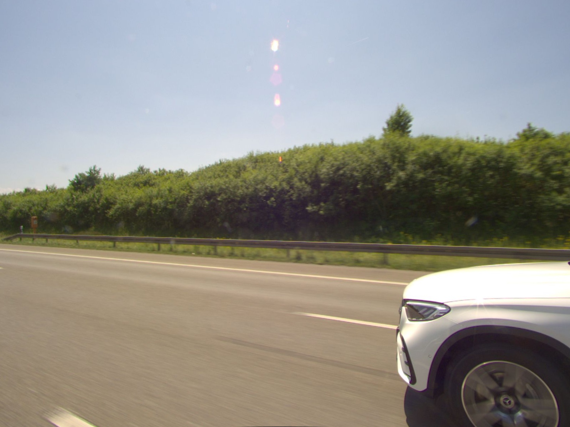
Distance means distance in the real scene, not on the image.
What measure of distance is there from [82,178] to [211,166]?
17.2 meters

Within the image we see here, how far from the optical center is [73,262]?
13265mm

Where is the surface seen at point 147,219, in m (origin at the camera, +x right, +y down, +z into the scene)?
(-13.78, 0.60, 34.88)

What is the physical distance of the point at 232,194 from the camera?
26.7m

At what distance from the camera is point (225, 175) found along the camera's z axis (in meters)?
30.5

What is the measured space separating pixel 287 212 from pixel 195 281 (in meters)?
16.7

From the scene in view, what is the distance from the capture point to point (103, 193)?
3767 centimetres

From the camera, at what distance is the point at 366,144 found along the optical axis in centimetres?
2400

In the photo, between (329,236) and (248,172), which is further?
(248,172)

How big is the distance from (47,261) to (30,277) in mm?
4741

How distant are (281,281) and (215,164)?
1164 inches

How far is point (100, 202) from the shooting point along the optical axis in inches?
1479

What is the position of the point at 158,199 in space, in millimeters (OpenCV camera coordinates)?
(-11243, -1242, 30886)

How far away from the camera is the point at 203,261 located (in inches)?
551

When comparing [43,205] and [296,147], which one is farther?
[43,205]

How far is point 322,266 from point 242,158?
21.7 metres

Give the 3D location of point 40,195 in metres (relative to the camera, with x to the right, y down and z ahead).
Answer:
(-32.57, -2.24, 46.19)

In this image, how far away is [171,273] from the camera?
10.5 meters

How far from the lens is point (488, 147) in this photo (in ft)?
63.9

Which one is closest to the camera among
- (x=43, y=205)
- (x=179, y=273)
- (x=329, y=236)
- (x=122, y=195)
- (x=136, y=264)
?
(x=179, y=273)

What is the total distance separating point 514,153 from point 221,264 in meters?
16.6

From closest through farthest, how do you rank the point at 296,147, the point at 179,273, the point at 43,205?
1. the point at 179,273
2. the point at 296,147
3. the point at 43,205

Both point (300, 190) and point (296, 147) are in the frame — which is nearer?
point (300, 190)
